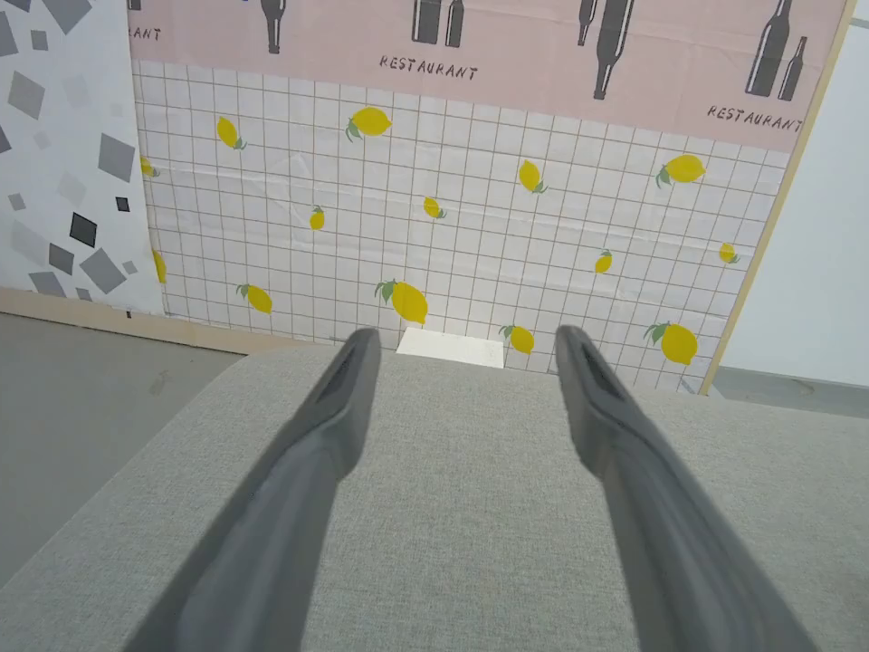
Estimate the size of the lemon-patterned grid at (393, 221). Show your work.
Actual span ≈ 126.6 cm
Endpoints: (145, 188), (746, 270)
Span in pixels = √((746 − 145)² + (270 − 188)²) = 607 px
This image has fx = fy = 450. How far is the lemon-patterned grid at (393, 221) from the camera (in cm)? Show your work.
Depth = focal length × actual span / span in pixels = 450 × 126.6 / 607 = 93.9 cm
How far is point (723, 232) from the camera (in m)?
0.871
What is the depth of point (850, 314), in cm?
107.8
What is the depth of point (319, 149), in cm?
87.8
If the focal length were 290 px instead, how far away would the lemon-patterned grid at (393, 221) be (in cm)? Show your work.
Depth = focal length × actual span / span in pixels = 290 × 126.6 / 607 = 60.5 cm
